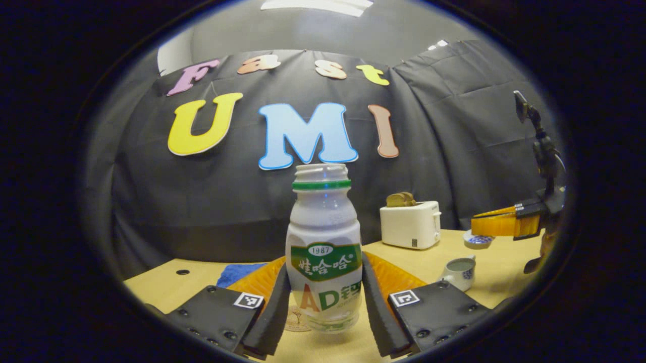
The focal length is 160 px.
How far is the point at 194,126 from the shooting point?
1.469 ft

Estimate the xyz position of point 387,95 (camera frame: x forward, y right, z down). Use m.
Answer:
(0.823, 0.386, -0.640)

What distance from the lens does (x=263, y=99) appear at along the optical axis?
554mm

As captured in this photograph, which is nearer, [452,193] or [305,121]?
[305,121]

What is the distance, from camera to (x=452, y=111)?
640mm

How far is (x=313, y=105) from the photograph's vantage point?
2.055 feet

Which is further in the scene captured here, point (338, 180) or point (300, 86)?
point (300, 86)

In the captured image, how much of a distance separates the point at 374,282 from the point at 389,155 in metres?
0.74

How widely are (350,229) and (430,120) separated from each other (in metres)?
1.10

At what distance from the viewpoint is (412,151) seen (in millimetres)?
810

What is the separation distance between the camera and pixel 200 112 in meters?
0.46

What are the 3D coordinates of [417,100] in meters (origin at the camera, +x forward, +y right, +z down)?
(0.855, 0.630, -0.665)

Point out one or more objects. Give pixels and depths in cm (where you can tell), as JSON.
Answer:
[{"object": "toaster", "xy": [410, 224], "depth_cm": 49.4}, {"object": "coaster", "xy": [297, 318]}, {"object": "table", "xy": [484, 269]}, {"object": "water bottle", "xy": [323, 252]}, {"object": "cloth", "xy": [236, 273], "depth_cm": 34.9}, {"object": "lid", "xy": [478, 239]}]

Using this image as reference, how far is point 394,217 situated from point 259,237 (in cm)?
49.7

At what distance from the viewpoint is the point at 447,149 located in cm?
74.3

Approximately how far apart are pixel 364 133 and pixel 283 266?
708 millimetres

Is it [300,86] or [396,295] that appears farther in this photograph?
[300,86]

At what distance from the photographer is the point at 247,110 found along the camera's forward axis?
528 millimetres
